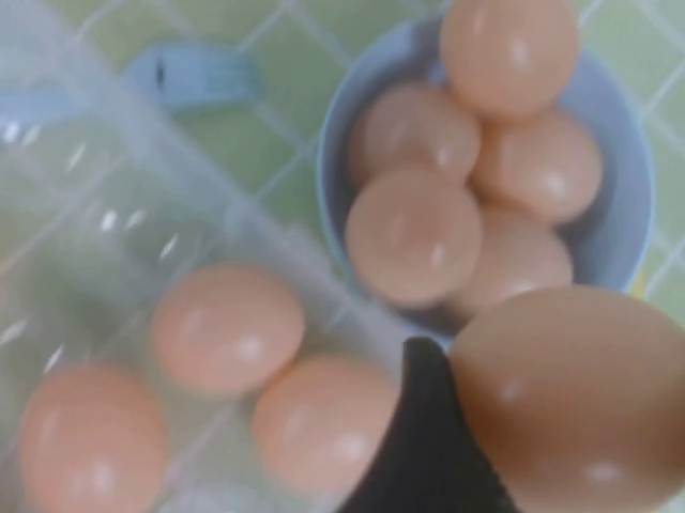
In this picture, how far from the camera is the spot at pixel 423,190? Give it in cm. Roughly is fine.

Looks like 20 centimetres.

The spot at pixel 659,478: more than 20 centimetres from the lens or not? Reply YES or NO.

NO

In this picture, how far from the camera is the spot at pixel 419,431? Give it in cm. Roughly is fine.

Approximately 8 centimetres.

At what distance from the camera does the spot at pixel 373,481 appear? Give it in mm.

It's roughly 70 millimetres from the lens.

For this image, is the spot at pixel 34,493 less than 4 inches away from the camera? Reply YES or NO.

NO

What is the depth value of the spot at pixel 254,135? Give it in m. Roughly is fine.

It's roughly 0.27 metres from the lens.

